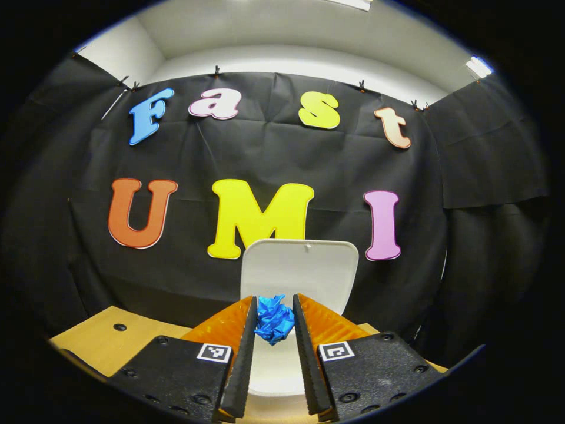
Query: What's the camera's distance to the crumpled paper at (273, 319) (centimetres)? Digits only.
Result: 11.2
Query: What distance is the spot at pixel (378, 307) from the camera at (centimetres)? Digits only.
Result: 60.4
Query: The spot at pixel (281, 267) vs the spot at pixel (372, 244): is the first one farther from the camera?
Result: nope
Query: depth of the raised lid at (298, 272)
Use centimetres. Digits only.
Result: 25.7
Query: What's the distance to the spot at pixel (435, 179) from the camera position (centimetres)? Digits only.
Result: 65.5
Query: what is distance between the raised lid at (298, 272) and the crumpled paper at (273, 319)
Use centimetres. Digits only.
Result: 14.8
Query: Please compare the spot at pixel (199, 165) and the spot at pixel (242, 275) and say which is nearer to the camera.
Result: spot at pixel (242, 275)
